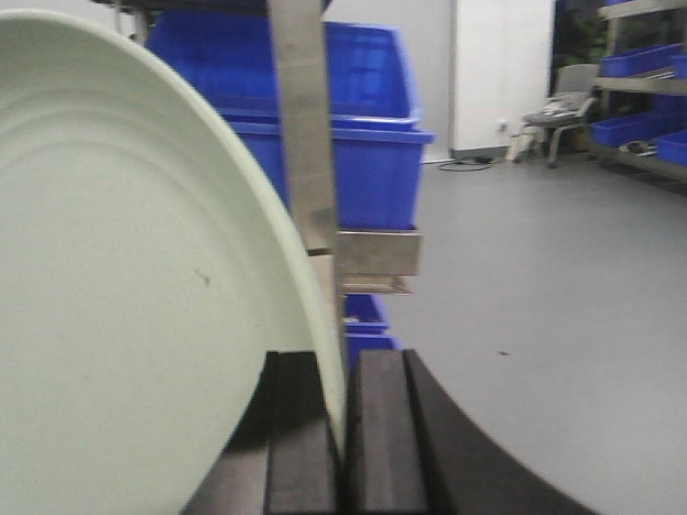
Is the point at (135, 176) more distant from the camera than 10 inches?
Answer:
no
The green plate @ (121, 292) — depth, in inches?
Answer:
6.3 inches
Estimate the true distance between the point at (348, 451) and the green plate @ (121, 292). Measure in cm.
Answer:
9.9 centimetres
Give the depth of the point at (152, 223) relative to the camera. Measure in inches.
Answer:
5.9 inches
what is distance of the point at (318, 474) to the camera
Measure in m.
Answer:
0.078 metres
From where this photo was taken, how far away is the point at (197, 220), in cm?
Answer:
14.3 centimetres
